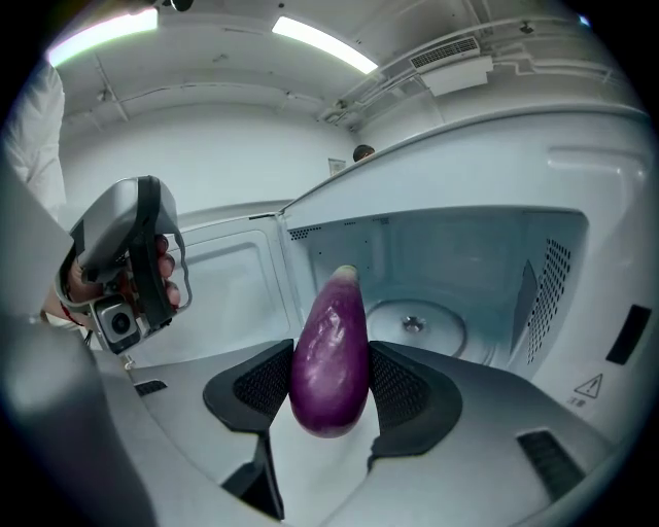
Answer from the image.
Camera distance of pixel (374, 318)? 0.30 metres.
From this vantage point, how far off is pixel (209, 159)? 1.48 metres.
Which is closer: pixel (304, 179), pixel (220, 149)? Pixel (220, 149).
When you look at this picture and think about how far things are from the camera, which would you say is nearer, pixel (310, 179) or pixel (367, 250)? Pixel (367, 250).
